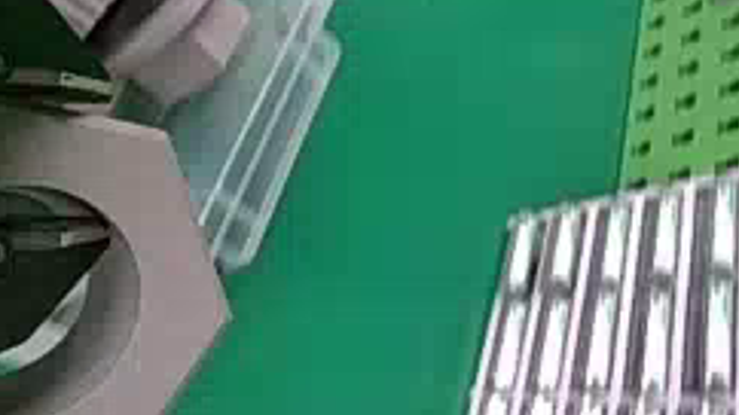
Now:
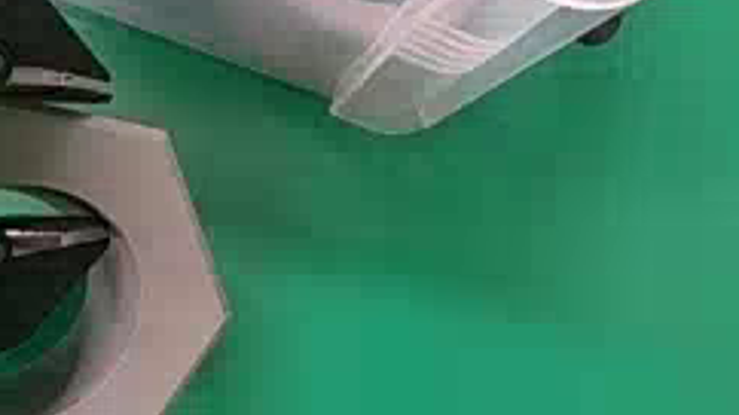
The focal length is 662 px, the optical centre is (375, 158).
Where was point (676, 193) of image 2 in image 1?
[260, 413]
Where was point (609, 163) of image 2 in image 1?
[209, 386]
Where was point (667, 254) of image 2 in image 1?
out of view
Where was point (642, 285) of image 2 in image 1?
out of view
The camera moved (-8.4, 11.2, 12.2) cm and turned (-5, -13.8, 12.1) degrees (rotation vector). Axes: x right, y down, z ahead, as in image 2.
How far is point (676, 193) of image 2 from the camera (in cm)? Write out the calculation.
In image 1: (260, 413)
Lens distortion: small
Corrected for the turn = (260, 413) rotated by (5, 13.8, -12.1) degrees = (469, 349)
Shift in x = 469 − 676 = -207 px
Pixels from centre = 469 − 375 = 94 px
Depth = (focal length × move right − pixels from centre × move ahead) ÷ shift = (662 × (-8.4) − 94 × 12.2) ÷ (-207) = (-5560.8 − 1146.8) ÷ (-207) = -6707.6 ÷ (-207) = 32.4 cm
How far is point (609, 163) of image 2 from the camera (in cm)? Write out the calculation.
In image 1: (209, 386)
Lens distortion: small
Corrected for the turn = (209, 386) rotated by (5, 13.8, -12.1) degrees = (416, 331)
Shift in x = 416 − 609 = -193 px
Pixels from centre = 416 − 375 = 41 px
Depth = (focal length × move right − pixels from centre × move ahead) ÷ shift = (662 × (-8.4) − 41 × 12.2) ÷ (-193) = (-5560.8 − 500.2) ÷ (-193) = -6061 ÷ (-193) = 31.4 cm
